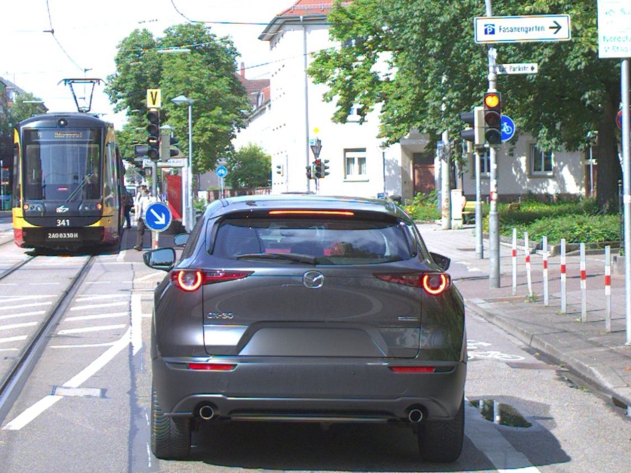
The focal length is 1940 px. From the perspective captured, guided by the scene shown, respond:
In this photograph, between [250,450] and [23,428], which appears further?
[23,428]

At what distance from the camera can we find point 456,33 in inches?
1978

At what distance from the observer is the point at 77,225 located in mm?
47776

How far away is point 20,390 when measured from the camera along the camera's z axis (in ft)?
48.6

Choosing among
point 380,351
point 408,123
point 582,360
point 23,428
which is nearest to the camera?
point 380,351

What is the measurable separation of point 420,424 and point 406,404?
1.43ft

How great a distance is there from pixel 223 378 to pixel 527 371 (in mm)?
7419

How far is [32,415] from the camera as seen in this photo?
13.1m

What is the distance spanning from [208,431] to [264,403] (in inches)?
32.9

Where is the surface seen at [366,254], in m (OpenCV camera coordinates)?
(0.29, 0.10, 10.83)

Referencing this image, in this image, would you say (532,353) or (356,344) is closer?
(356,344)

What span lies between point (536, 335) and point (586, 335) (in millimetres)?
1112

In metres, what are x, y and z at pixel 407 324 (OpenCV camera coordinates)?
(0.50, 0.47, 10.51)

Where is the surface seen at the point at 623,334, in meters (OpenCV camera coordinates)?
(3.15, 1.00, 19.94)

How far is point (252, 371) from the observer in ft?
33.8

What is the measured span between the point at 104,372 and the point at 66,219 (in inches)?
1194

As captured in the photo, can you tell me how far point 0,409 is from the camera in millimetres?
13669

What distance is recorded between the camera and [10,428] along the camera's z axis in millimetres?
12264

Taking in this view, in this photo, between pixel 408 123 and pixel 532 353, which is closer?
pixel 532 353

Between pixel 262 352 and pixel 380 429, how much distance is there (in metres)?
0.76

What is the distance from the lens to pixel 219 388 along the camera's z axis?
10.4 meters

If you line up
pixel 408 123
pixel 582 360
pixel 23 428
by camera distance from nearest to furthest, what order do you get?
1. pixel 23 428
2. pixel 582 360
3. pixel 408 123

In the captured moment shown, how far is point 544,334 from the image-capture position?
69.1 ft
